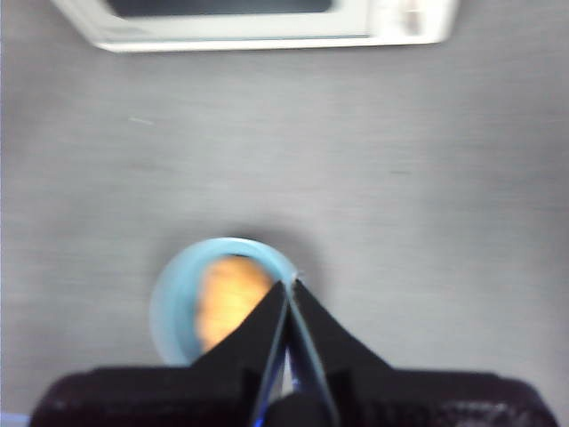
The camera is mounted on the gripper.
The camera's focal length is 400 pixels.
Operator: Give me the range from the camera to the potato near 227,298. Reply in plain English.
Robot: The depth is 327 millimeters.
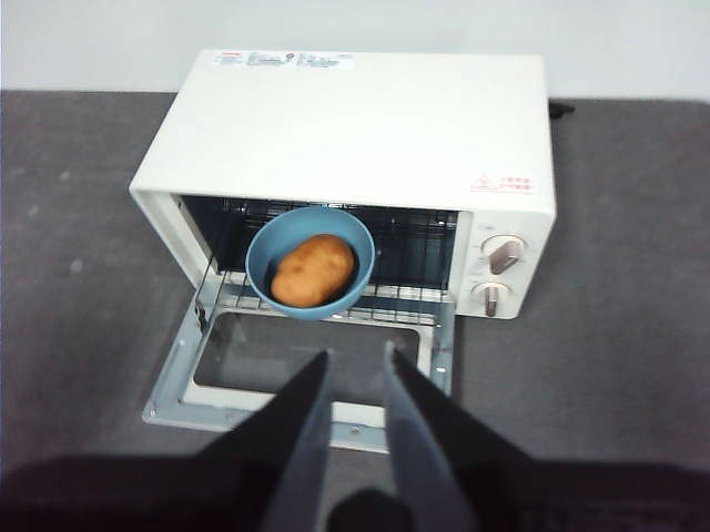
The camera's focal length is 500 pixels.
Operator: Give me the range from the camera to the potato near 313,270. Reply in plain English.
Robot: The depth is 453 millimeters.
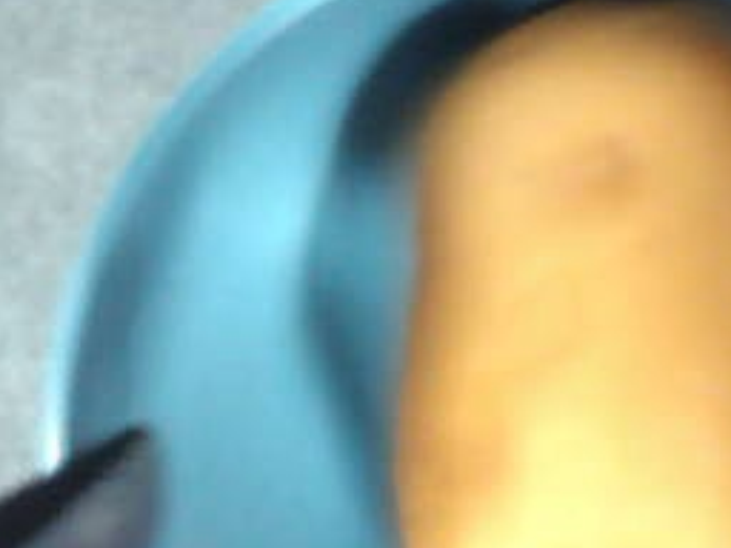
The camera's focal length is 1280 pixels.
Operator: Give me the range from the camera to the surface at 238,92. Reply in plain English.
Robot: The depth is 135 millimeters.
